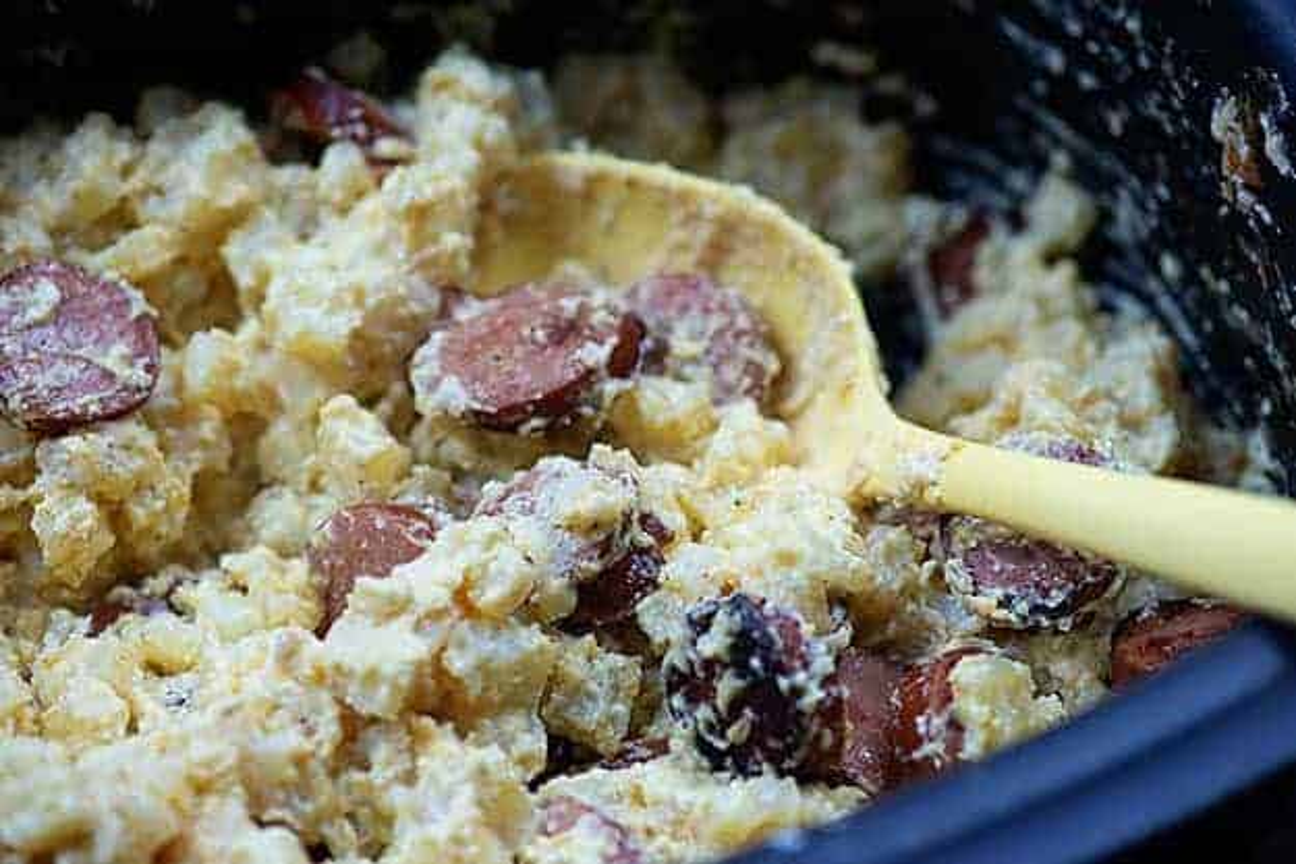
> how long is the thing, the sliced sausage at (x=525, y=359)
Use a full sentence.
The real-world length of the sliced sausage at (x=525, y=359) comes to approximately 33 millimeters.
